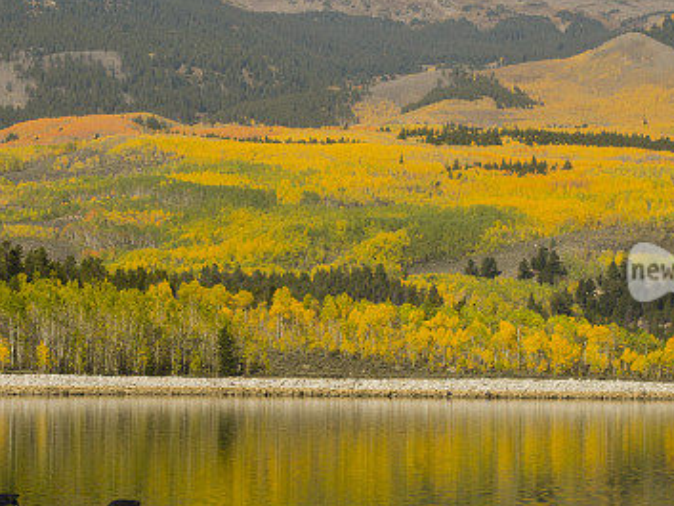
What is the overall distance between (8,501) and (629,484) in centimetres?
5694

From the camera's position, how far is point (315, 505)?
55.9m

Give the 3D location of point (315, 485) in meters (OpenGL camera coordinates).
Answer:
(-0.94, -10.37, -62.66)

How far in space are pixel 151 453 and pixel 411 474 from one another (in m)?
14.8

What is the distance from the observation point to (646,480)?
6964 centimetres

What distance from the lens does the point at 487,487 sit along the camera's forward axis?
210 feet

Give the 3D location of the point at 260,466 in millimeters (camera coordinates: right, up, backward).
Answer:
(-3837, -10746, -70648)

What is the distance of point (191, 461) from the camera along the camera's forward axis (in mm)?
71958

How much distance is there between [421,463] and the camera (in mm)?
74756

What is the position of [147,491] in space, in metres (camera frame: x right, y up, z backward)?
(-7.90, -9.99, -58.66)

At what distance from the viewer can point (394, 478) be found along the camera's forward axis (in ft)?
219

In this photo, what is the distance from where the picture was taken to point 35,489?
2244 inches

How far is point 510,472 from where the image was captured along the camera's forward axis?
2799 inches

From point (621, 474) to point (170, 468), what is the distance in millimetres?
22852

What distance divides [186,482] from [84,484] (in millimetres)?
5004

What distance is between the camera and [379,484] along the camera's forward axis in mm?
64290
